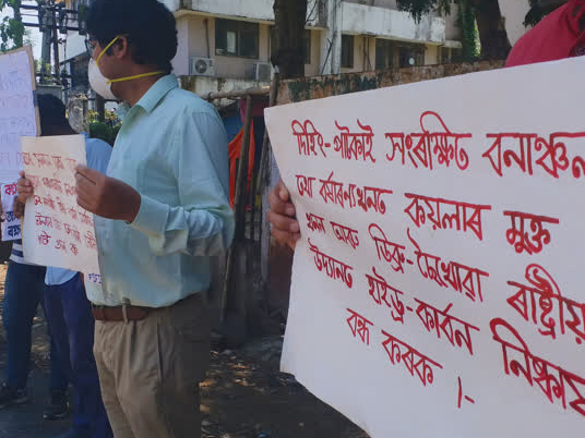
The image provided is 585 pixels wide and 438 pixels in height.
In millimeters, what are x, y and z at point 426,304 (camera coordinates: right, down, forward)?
(249, 161, 1157)

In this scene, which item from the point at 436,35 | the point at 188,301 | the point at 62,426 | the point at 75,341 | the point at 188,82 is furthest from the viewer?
the point at 436,35

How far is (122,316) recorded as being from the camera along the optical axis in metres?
2.08

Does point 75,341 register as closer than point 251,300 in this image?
Yes

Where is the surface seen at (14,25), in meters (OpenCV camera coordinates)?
(-2.75, -1.92, 5.94)

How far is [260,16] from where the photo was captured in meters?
21.7

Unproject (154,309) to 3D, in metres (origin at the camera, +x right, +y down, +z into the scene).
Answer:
(-0.47, 0.31, 2.05)

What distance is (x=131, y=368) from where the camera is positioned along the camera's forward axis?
6.68 ft

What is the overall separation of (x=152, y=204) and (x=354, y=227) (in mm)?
729

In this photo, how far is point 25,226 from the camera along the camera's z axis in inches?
95.2

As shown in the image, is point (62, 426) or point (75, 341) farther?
point (62, 426)

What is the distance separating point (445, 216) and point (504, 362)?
0.25 metres

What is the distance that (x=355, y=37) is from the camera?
2388 centimetres

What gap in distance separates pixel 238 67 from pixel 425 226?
2167 cm

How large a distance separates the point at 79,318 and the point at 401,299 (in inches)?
91.4

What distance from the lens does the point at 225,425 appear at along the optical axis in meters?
3.84

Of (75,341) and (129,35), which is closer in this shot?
(129,35)

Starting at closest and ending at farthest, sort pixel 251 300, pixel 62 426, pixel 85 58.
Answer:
pixel 62 426 → pixel 251 300 → pixel 85 58

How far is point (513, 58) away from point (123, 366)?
153 centimetres

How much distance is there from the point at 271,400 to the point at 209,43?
18.9 metres

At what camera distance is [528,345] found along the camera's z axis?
95 cm

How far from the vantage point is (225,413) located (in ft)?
13.2

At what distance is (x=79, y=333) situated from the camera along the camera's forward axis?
313 cm
